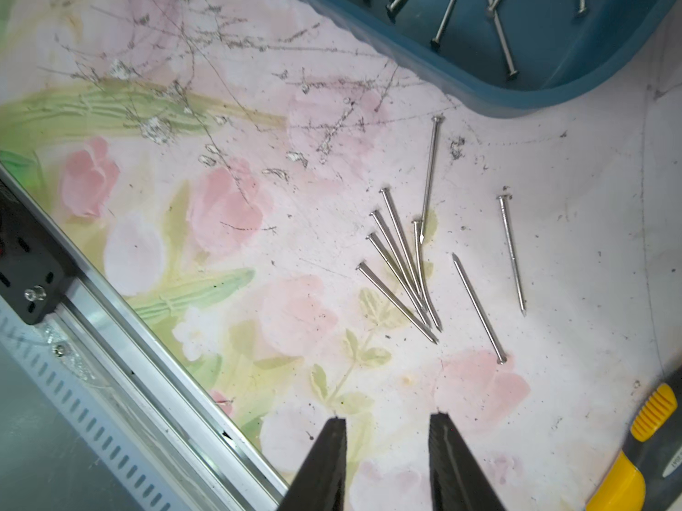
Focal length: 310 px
Tell me if the tool tip is pointed at the nails with no more than 4.6 cm of miss. Reply YES or NO. NO.
